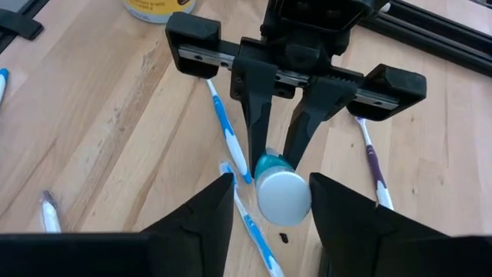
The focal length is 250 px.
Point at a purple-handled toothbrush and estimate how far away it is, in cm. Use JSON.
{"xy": [381, 188], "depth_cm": 31.7}
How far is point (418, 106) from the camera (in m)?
0.385
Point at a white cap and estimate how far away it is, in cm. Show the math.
Location: (282, 188)
Edges: (256, 184), (308, 210)
Apparent span = √((308 - 256)² + (210 - 184)²) = 58 px
True span ≈ 2.3 cm
Depth = focal length · true span / apparent span = 250 · 2.3 / 58 = 9.9 cm
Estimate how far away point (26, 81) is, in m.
0.293
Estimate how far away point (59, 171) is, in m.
0.265
